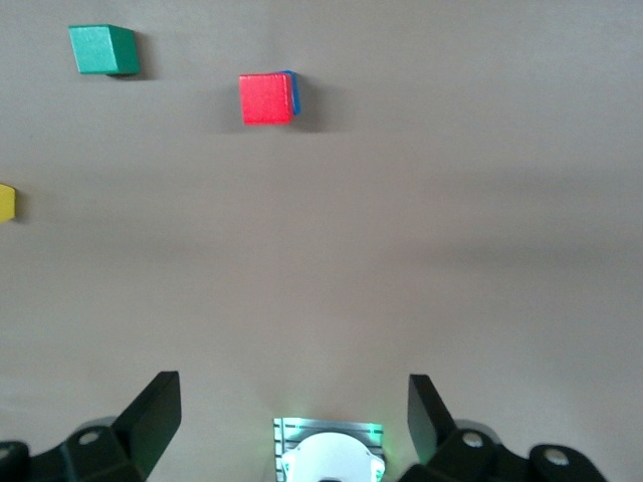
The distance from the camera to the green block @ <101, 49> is 437 mm.
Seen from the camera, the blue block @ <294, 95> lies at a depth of 448 mm.
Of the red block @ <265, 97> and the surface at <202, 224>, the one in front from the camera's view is the red block @ <265, 97>.
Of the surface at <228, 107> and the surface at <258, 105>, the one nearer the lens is the surface at <258, 105>.
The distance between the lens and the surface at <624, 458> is 671 mm.
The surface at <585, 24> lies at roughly 437 mm from the camera.
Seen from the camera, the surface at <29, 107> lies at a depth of 519 mm.
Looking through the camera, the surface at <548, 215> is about 521 mm away.
